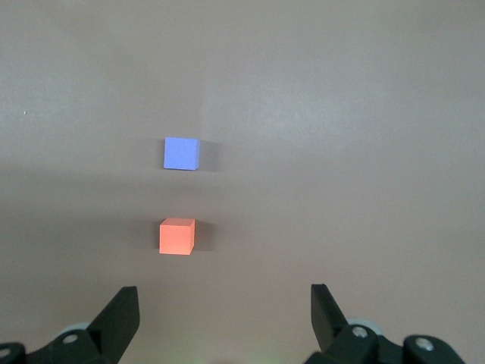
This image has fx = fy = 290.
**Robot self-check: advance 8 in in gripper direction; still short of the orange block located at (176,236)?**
yes

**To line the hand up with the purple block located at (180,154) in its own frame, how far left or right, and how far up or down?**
left 10.8 cm, up 6.8 cm

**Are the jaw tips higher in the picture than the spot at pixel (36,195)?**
no

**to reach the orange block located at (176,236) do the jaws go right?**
no

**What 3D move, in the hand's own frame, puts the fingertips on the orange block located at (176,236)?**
left 12.3 cm, down 9.7 cm, forward 42.2 cm

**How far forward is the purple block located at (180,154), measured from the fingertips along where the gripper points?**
41.4 cm

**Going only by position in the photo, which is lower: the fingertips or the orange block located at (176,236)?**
the fingertips

